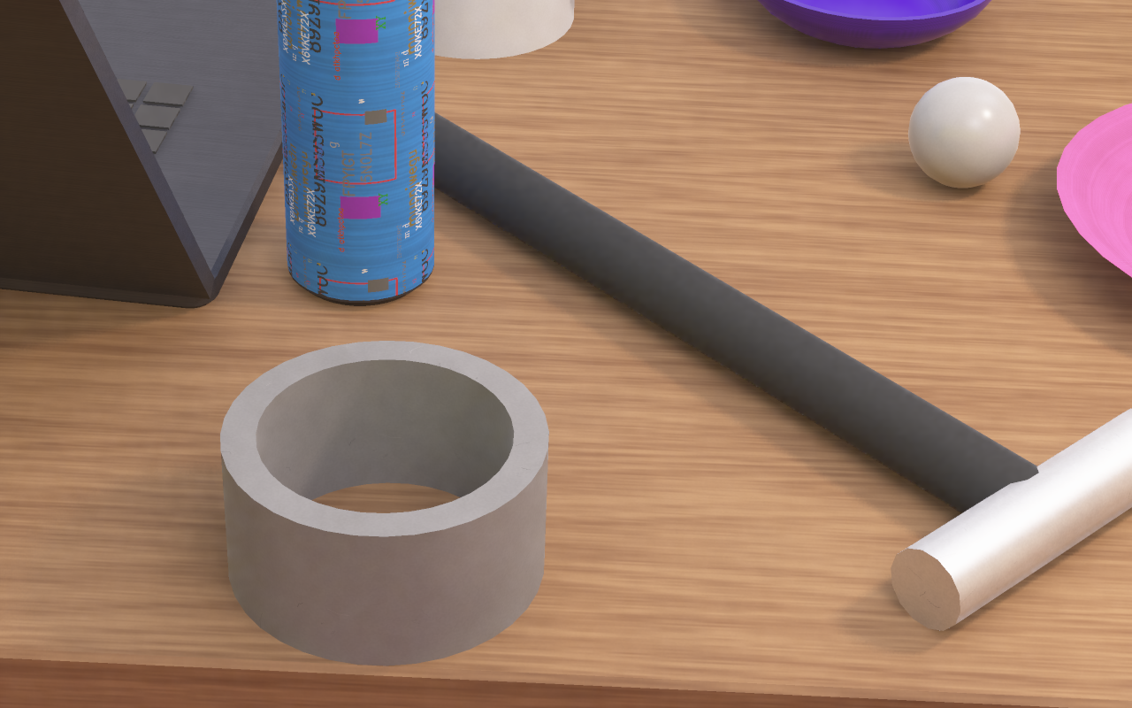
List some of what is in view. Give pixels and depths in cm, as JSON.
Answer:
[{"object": "ball", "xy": [964, 132], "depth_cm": 88.5}]

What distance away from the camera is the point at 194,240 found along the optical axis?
789 mm

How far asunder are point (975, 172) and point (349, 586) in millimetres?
346

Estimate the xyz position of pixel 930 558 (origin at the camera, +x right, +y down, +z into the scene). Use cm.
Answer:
(10.7, 6.0, 68.5)

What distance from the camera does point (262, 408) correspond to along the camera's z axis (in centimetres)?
69.7

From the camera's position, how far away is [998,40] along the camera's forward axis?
3.347ft

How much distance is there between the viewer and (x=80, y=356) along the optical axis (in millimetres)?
800

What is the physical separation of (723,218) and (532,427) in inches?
8.68

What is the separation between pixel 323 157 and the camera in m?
0.794

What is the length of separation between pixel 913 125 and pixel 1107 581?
0.244 metres

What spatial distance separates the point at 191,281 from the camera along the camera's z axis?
806 mm

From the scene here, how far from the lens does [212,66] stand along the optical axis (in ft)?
3.118

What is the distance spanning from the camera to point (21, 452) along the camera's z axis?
0.754 m

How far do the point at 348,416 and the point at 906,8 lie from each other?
1.356ft

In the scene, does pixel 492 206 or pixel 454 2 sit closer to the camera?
pixel 492 206

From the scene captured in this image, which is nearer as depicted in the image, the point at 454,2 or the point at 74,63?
the point at 74,63

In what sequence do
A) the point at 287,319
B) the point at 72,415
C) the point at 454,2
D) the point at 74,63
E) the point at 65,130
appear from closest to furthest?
1. the point at 74,63
2. the point at 65,130
3. the point at 72,415
4. the point at 287,319
5. the point at 454,2

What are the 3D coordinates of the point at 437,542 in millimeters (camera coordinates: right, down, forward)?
(-36, 53, 654)
